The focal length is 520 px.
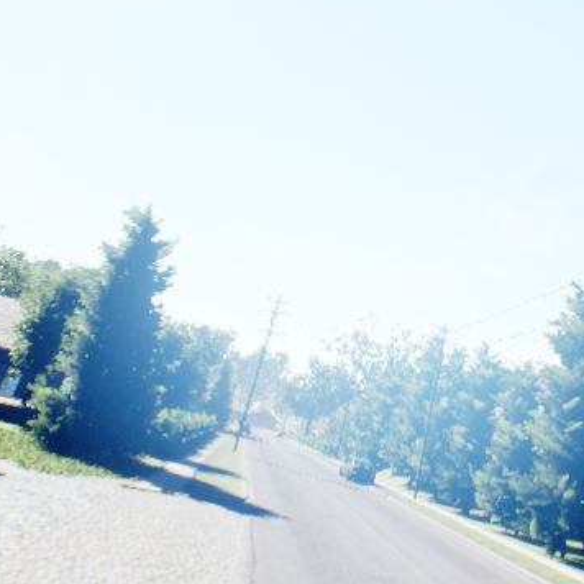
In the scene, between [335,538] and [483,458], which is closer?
[335,538]

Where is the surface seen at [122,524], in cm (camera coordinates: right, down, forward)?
(-326, 462, 1176)

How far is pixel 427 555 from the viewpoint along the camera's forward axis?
51.8 ft

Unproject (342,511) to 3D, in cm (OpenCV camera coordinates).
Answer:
(219, 859, 2152)

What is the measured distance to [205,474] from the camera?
22548 mm

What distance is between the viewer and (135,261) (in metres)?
22.9

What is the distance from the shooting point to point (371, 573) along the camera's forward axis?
39.6 feet

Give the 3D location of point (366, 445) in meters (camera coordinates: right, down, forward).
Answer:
(8.09, 15.57, 54.68)

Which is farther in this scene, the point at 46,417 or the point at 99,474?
the point at 46,417

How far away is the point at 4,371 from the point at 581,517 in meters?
42.7

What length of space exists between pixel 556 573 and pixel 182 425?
19.3 m

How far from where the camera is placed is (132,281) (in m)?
23.1

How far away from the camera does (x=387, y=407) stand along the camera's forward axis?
181 ft

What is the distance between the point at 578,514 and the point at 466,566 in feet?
27.4

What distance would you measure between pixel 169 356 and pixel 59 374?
22299 mm

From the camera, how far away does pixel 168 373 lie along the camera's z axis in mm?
28043

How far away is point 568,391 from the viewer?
902 inches

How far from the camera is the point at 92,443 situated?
21.4 meters

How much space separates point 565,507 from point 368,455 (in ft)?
114

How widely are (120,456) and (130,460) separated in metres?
0.53

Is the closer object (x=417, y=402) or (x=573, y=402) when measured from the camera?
(x=573, y=402)

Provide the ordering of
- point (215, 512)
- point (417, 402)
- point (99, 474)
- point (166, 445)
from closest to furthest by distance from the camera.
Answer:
point (215, 512), point (99, 474), point (166, 445), point (417, 402)

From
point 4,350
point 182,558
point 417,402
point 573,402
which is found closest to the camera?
point 182,558
